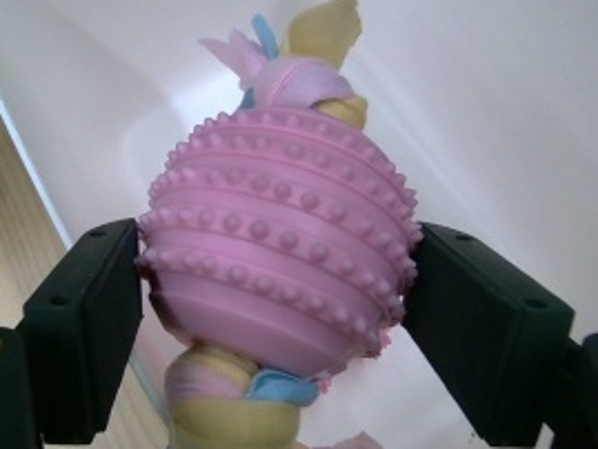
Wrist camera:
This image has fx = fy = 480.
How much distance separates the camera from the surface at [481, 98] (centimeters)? 23.7 centimeters
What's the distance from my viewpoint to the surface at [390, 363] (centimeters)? 24.6 centimeters
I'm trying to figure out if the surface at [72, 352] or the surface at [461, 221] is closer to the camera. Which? The surface at [72, 352]
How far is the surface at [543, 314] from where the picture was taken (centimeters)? 7.5 centimeters
